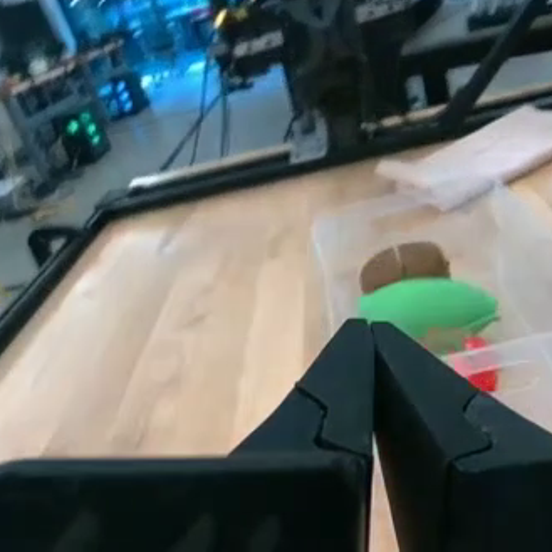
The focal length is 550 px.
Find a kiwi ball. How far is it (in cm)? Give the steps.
Pixel: (403, 264)
Edges: (360, 273), (443, 256)
Span in pixels = sqrt((443 - 360)^2 + (273 - 256)^2) = 85 px
True span: about 6.3 cm
Distance = focal length * true span / span in pixels = 550 * 6.3 / 85 = 40.8 cm
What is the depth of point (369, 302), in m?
0.374
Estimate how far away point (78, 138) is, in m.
4.522
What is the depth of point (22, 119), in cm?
420.2
